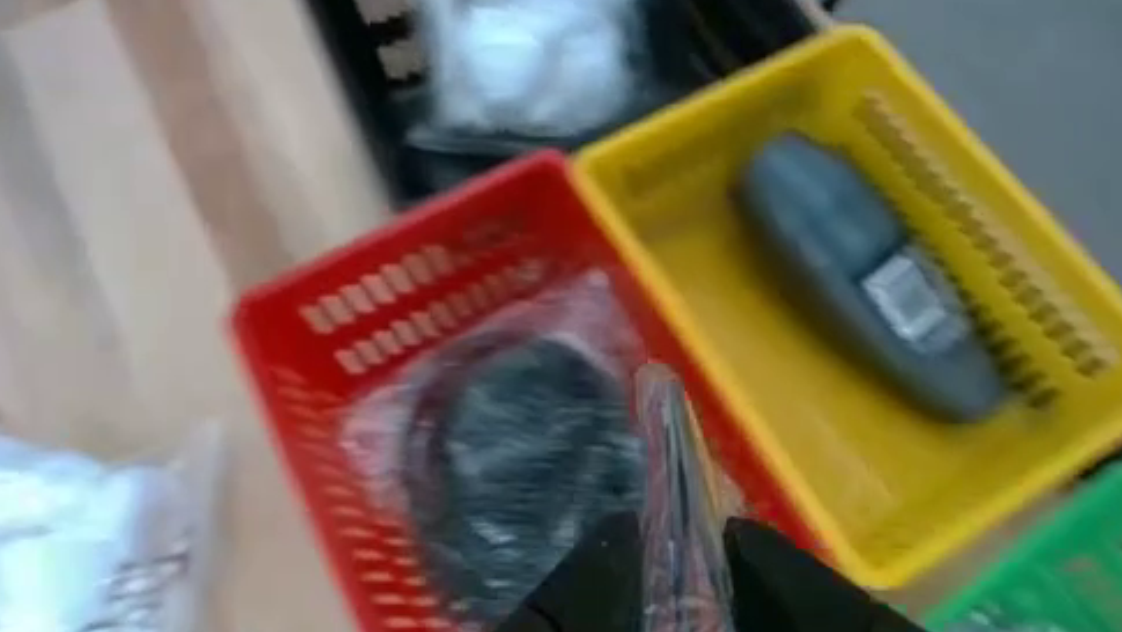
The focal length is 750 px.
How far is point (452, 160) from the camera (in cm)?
29.5
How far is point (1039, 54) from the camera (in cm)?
143.3
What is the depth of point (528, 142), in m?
0.291
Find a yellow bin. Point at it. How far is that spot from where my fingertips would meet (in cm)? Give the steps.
Where the fingertips would meet: pixel (687, 540), depth ≈ 10.9 cm
Yellow bin: pixel (901, 480), depth ≈ 24.9 cm
Ahead = object depth - fingertip depth = 24.9 - 10.9 = 14.0 cm
Right of the fingertips ≈ 8.5 cm
Down from the fingertips ≈ 0.4 cm
Straight-line distance = √(ahead² + right² + down²) = √(14.0² + 8.5² + 0.4²) = 16.4 cm
